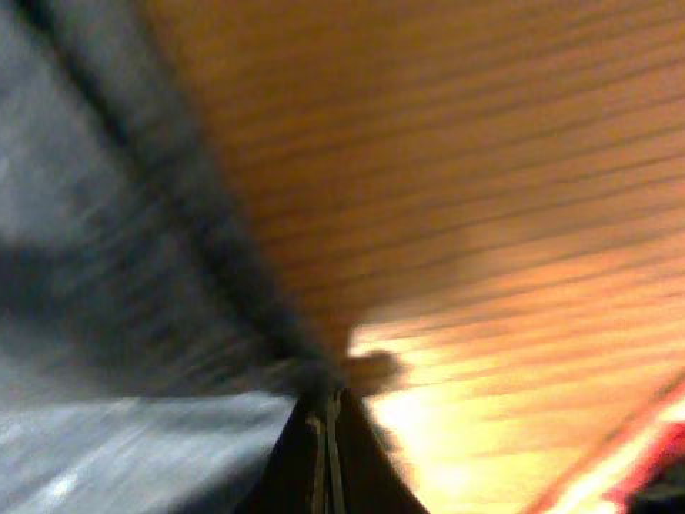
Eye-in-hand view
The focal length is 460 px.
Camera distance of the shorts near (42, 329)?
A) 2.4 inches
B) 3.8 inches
B)
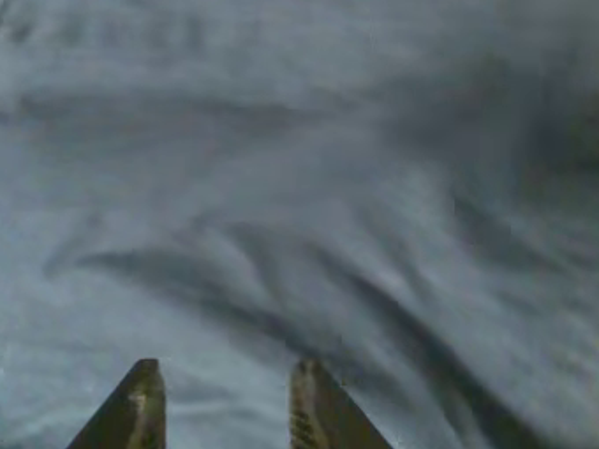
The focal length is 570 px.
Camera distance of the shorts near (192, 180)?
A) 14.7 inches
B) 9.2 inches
B)
